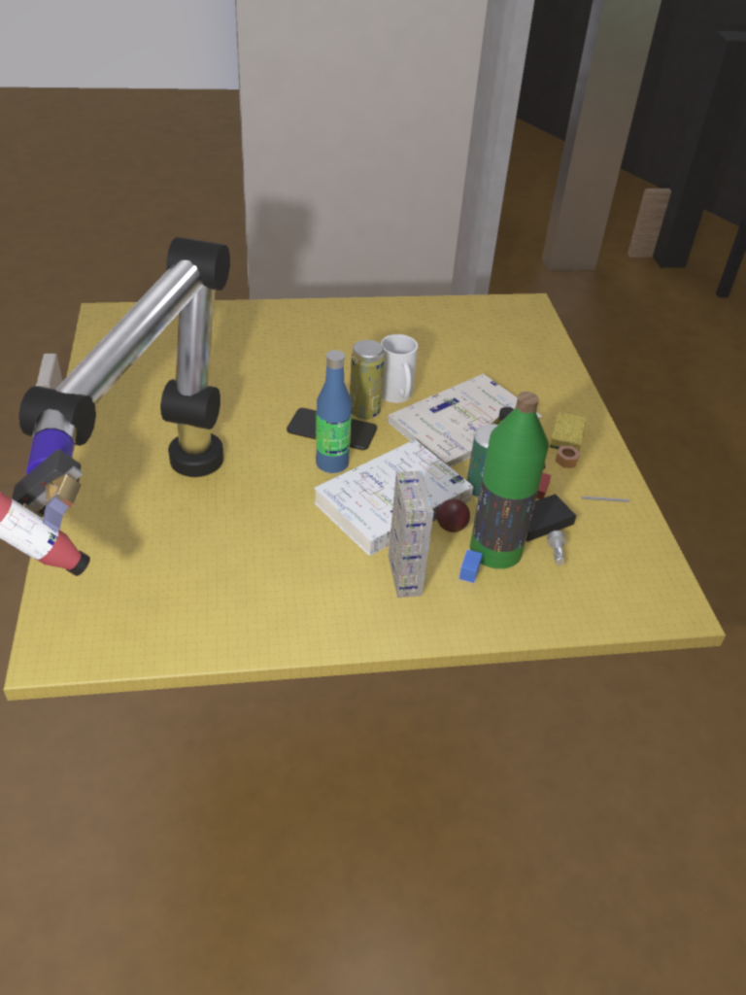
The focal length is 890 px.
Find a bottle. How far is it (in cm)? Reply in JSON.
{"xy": [510, 485], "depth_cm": 132.3}
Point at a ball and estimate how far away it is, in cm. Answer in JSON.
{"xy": [453, 515], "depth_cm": 146.3}
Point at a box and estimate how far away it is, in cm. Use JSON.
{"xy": [550, 517], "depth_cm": 150.8}
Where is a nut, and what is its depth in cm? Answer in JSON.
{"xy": [567, 457], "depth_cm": 163.2}
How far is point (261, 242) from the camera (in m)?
2.641
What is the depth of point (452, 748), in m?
2.168
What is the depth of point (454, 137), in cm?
250.2
